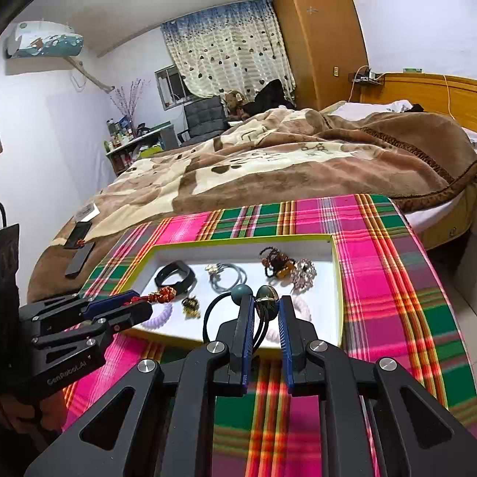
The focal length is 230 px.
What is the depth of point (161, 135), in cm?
202.5
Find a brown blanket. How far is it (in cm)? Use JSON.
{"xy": [302, 158], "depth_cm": 77.4}
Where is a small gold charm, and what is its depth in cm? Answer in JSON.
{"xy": [191, 305], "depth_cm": 25.3}
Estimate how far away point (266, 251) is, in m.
0.276
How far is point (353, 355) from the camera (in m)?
0.181
